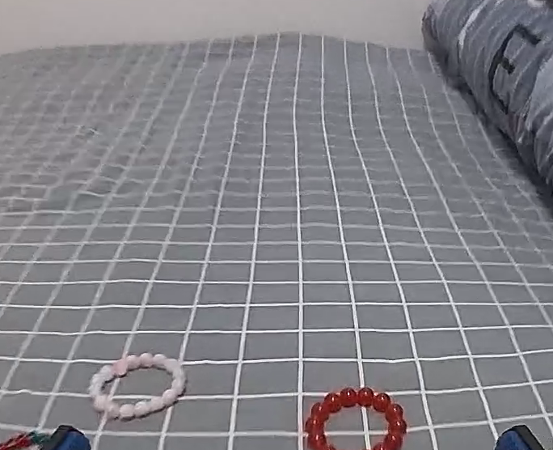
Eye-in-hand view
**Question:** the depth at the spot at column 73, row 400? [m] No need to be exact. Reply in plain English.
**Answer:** The spot at column 73, row 400 sits 0.35 metres from the camera.

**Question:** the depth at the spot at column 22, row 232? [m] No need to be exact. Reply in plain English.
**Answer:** The spot at column 22, row 232 sits 0.57 metres from the camera.

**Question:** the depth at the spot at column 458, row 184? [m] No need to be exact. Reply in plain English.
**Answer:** The spot at column 458, row 184 sits 0.70 metres from the camera.

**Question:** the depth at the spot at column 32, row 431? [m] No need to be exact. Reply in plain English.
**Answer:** The spot at column 32, row 431 sits 0.32 metres from the camera.

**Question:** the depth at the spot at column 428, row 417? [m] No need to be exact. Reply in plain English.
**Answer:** The spot at column 428, row 417 sits 0.35 metres from the camera.

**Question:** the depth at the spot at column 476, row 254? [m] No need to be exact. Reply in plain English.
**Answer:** The spot at column 476, row 254 sits 0.55 metres from the camera.

